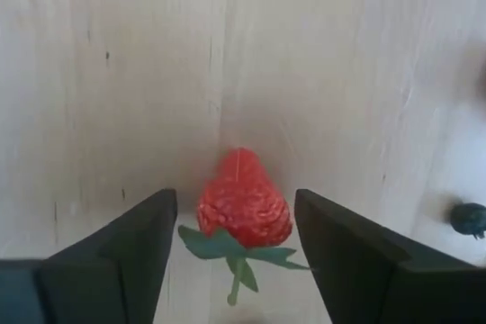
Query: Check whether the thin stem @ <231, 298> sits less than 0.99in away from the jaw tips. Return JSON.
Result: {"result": false}
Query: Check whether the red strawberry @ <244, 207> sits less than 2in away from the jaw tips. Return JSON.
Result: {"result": true}
